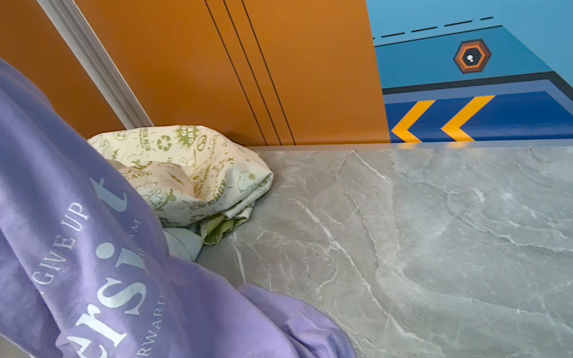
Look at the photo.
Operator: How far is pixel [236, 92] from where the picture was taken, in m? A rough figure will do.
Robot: 0.72
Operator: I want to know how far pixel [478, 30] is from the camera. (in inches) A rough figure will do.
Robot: 18
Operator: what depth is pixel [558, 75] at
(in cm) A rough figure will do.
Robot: 44
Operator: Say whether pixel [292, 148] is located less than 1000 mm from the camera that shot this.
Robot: yes
